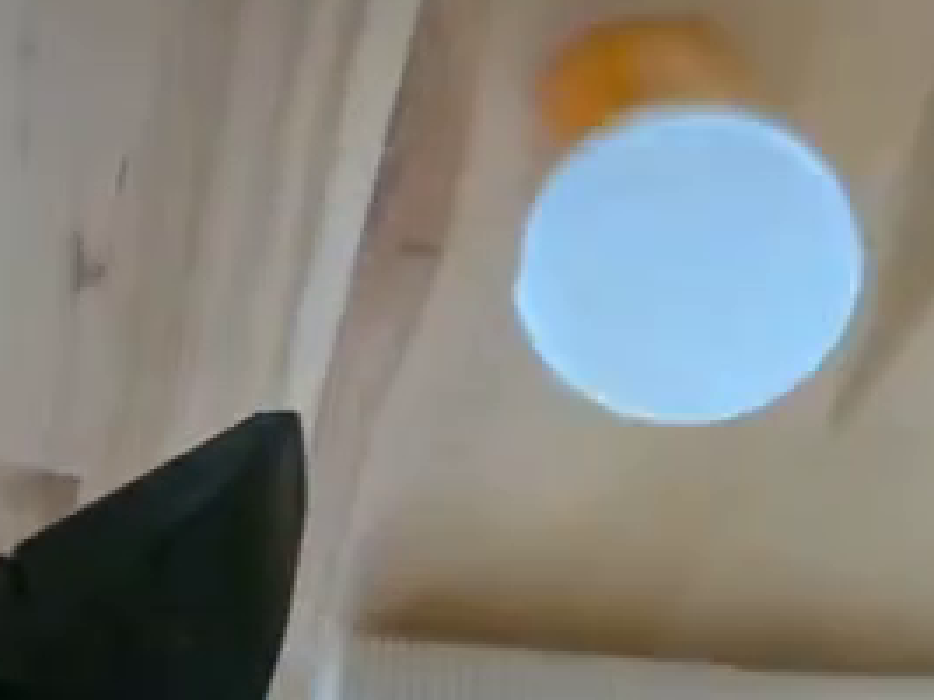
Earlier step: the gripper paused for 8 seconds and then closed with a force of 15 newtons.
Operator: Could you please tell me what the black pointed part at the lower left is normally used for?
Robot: It looks like a gripper finger, which is normally used for grasping and holding objects.
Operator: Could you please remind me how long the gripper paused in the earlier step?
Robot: The gripper paused for 8 seconds.
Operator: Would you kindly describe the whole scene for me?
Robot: The view shows light wood-grained surfaces, with a round, pale blue shape at the upper right and a blurry orange item partly behind it. A black, pointed part that looks like a gripper finger reaches in from the lower left. A pale, finely ridged strip runs along the bottom edge.
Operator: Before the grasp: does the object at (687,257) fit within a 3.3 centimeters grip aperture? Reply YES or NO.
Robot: NO.
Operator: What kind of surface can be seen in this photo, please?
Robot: The surface looks like light-coloured wood with visible grain and a few darker marks.
